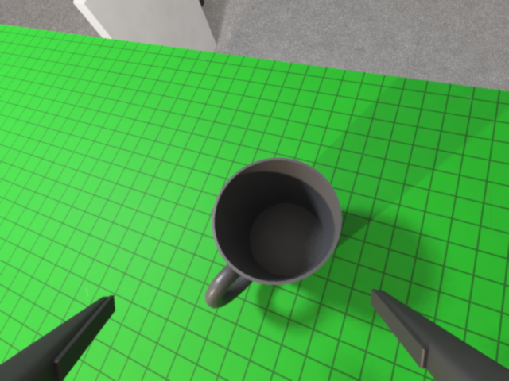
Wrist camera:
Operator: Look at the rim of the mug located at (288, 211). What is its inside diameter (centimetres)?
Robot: about 7 centimetres
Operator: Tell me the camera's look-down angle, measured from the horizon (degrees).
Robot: about 67°
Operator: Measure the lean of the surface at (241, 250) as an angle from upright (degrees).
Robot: about 6°
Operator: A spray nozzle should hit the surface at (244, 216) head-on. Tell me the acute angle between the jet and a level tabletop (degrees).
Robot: about 6°
